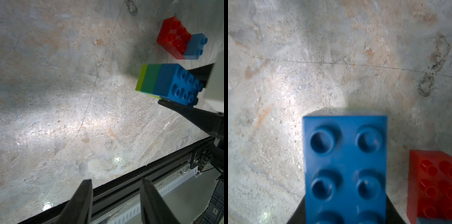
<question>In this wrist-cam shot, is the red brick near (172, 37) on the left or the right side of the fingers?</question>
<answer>right</answer>
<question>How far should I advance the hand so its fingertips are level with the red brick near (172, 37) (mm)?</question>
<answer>153</answer>
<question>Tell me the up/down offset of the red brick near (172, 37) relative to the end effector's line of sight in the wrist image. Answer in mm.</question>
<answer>up: 99</answer>
